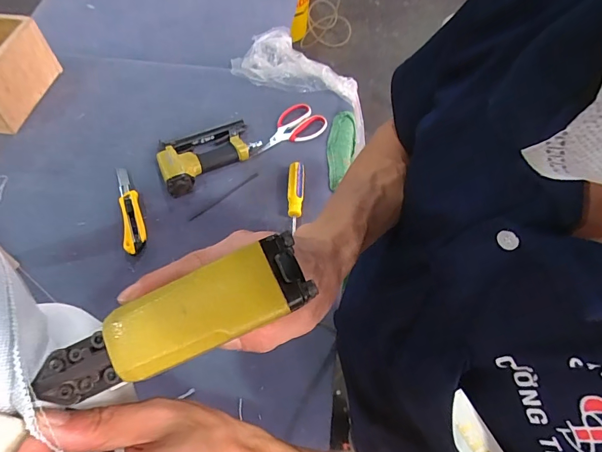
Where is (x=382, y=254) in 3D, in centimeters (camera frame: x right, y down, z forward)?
(8.7, 3.0, 43.2)

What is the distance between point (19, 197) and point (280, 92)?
56.7 cm

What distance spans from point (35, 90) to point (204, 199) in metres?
0.481

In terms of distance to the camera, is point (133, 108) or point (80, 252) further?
point (133, 108)

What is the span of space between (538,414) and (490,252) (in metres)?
0.087

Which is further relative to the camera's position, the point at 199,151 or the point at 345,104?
the point at 345,104

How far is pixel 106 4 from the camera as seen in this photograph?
46.48 inches

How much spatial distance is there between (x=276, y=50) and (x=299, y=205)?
0.544 metres

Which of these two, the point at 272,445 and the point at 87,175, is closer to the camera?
the point at 272,445

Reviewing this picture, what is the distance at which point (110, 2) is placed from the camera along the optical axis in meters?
1.187

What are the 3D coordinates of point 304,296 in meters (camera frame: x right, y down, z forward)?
(0.002, 0.035, 0.198)

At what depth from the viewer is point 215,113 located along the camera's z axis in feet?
2.859

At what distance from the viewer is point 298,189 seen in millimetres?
745

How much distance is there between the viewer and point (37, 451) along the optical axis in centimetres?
18.8

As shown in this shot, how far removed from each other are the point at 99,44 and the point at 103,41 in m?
0.029

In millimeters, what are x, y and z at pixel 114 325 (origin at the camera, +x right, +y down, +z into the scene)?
(-89, 47, 192)

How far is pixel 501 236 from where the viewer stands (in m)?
0.223

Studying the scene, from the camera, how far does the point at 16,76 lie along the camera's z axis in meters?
0.822

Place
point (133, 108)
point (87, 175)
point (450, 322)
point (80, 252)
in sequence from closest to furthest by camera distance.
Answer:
point (450, 322)
point (80, 252)
point (87, 175)
point (133, 108)

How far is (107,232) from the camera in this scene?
2.330ft

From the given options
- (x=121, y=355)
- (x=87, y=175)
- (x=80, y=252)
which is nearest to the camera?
(x=121, y=355)

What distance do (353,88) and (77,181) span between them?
0.623 m

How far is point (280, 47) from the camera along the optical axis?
1.066 m
